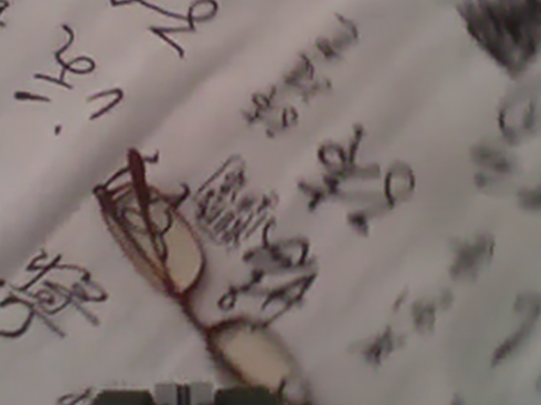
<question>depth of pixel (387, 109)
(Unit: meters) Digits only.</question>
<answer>0.428</answer>
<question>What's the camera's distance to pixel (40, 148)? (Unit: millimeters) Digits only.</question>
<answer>411</answer>
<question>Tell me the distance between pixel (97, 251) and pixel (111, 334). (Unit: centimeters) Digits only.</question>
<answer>3.4</answer>
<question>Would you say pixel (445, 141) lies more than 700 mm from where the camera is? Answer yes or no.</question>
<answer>no</answer>
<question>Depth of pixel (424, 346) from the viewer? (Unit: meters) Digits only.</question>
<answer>0.437</answer>
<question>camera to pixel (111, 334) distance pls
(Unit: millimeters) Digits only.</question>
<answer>421</answer>
